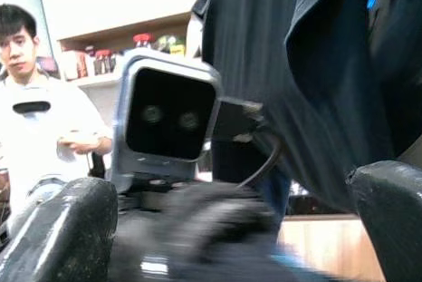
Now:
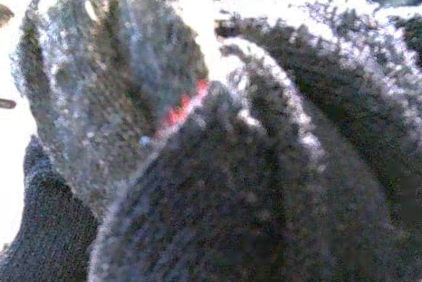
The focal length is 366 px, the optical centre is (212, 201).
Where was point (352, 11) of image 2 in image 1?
moved
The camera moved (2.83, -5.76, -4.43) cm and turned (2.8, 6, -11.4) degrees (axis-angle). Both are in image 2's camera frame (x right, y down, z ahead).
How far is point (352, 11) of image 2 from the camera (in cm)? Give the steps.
Same point in image 1: it moved, so can't triangulate
Depth by eye ≈ 5.9 cm
